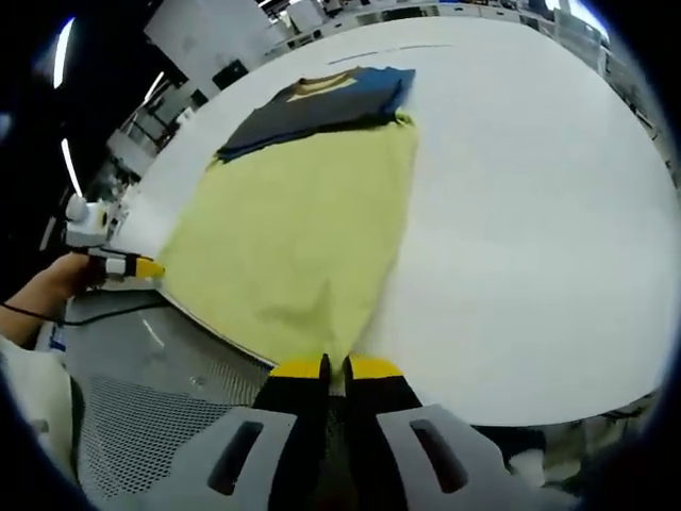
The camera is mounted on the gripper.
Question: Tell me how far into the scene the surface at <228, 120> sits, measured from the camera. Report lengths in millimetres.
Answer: Its depth is about 490 mm.

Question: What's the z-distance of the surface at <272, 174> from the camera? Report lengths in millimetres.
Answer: I'd estimate 240 mm.

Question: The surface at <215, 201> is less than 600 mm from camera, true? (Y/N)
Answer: Y

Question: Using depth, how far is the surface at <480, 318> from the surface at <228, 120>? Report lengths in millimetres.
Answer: My estimate is 677 mm.

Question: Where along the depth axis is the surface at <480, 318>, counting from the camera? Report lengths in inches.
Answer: Close to 4.0 in.

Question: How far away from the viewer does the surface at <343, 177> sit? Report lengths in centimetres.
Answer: I'd estimate 18.8 cm.

